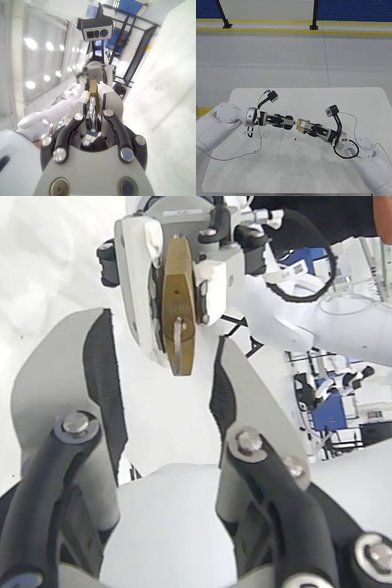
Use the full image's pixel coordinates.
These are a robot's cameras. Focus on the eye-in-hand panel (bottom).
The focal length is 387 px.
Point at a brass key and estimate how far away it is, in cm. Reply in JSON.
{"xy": [181, 350], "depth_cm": 14.7}
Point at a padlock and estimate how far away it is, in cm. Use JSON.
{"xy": [177, 282], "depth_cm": 13.7}
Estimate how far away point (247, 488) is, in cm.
8.2
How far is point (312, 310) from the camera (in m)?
0.562
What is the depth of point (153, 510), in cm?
46.7
